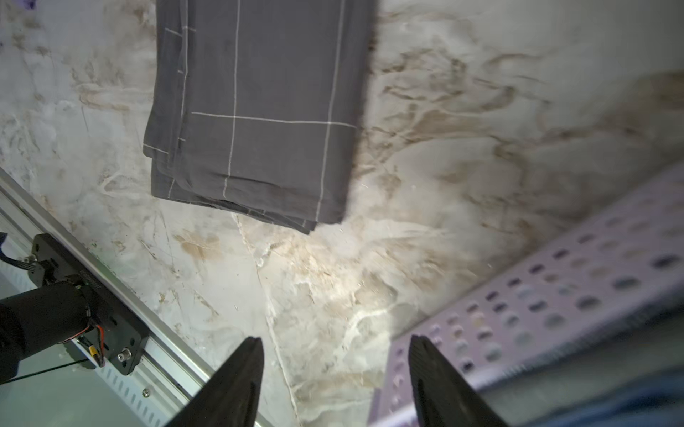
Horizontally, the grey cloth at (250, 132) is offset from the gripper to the left.
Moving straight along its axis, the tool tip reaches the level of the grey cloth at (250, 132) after 14 cm.
